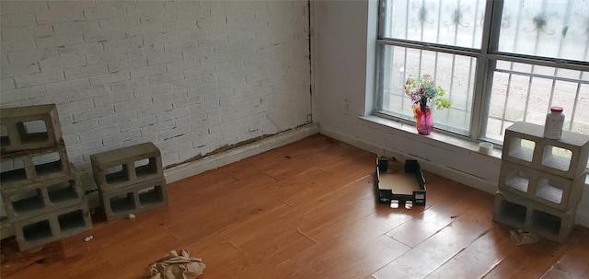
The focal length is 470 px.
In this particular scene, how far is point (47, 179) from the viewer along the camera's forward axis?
253 cm

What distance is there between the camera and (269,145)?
3771mm

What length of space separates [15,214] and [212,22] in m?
1.66

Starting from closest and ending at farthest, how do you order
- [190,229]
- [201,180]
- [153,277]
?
[153,277] < [190,229] < [201,180]

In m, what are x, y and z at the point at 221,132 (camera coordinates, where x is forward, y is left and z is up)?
(3.49, 0.54, 0.05)

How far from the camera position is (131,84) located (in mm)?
2955

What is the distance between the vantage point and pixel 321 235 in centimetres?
259

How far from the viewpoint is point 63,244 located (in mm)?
2580

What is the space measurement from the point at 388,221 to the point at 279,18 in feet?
5.77

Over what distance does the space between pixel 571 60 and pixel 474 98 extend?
0.59 metres

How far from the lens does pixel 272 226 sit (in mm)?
2699

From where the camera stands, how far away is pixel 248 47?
3443 mm

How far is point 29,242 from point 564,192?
2818 mm

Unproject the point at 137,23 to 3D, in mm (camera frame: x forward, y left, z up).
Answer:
(2881, 962, 711)

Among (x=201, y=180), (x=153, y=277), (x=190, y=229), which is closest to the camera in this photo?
(x=153, y=277)

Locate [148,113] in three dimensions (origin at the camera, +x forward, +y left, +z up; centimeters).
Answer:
(309, 96, 17)

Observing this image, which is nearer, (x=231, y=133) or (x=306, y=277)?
(x=306, y=277)

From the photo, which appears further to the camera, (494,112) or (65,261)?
(494,112)

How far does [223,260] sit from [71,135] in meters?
1.23

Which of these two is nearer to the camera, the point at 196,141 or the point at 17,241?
the point at 17,241

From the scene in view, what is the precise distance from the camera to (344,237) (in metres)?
2.57

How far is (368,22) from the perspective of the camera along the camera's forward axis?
3398 millimetres

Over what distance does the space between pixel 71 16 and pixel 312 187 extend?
1.78m
